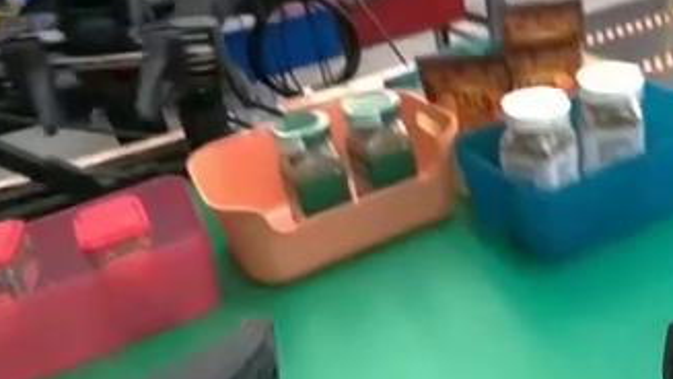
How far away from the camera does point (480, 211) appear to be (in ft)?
1.71

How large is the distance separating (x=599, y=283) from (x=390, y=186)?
0.17m

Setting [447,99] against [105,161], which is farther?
[105,161]

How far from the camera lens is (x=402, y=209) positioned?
1.700ft

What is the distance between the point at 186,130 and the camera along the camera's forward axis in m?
0.74

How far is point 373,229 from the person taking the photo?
51.8 cm

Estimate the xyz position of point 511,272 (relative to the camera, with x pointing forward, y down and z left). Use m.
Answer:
(0.466, 0.060, -0.126)

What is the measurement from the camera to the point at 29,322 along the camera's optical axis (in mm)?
460

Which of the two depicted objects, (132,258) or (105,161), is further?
(105,161)

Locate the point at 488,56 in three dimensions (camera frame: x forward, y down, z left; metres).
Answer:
(0.526, -0.105, -0.122)

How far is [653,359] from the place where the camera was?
362 millimetres

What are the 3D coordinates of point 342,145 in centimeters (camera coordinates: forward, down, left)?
(54.3, -3.5, -0.7)

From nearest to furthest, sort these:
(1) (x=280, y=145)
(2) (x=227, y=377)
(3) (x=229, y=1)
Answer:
(2) (x=227, y=377) < (1) (x=280, y=145) < (3) (x=229, y=1)

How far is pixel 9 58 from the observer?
51.9 cm

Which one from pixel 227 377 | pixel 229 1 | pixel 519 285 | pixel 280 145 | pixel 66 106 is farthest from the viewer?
pixel 229 1

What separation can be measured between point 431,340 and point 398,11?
2.43 metres

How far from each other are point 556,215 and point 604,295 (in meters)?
0.06

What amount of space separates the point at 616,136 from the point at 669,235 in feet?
0.27

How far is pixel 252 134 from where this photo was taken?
59.8 centimetres

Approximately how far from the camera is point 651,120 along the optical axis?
54.2 centimetres

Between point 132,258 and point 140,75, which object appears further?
point 140,75

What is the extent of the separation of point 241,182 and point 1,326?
0.22m

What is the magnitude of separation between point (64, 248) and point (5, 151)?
0.601ft
